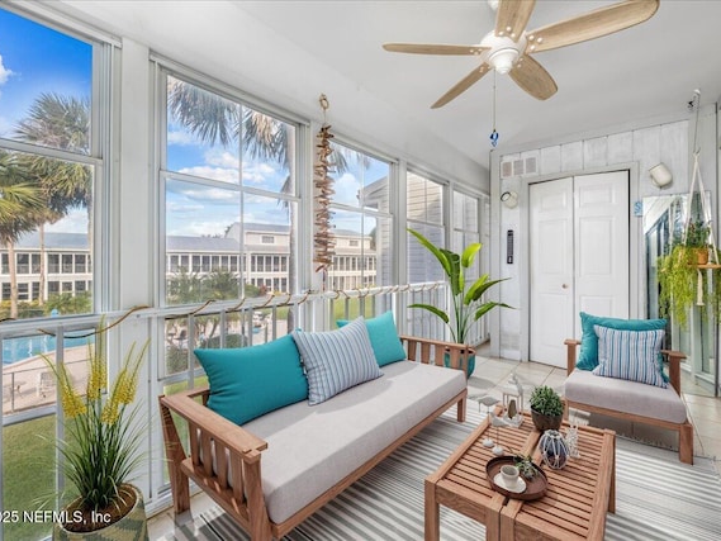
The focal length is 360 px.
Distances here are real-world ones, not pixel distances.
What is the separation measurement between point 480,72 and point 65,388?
258 cm

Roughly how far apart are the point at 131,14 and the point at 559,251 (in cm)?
443

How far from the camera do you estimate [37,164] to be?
1688 millimetres

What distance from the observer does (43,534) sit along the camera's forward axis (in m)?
1.69

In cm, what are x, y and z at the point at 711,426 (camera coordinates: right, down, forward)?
(273, 121, 265)

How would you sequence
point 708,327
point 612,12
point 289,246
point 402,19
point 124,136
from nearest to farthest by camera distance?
point 612,12
point 124,136
point 402,19
point 289,246
point 708,327

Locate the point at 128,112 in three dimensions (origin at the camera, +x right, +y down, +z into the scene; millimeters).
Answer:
(-1167, -800, 1857)

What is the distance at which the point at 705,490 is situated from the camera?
74.5 inches

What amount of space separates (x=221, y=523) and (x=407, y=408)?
1.10 metres

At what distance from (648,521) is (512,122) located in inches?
143

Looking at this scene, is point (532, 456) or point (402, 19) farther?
point (402, 19)

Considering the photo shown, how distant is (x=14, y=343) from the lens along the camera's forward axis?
164 cm

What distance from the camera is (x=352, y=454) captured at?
1700 millimetres

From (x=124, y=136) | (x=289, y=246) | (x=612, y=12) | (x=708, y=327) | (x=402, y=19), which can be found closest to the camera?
(x=612, y=12)

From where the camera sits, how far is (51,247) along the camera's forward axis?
1.72m

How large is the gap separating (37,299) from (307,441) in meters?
1.40

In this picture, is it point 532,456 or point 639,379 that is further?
point 639,379

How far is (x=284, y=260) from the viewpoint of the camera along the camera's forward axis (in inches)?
107

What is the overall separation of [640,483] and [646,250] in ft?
8.55

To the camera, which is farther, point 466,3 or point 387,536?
point 466,3

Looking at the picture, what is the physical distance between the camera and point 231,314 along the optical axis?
2350 mm

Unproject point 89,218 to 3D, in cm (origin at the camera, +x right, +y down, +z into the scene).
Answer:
(-134, -26, 183)

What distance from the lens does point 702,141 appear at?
336 cm
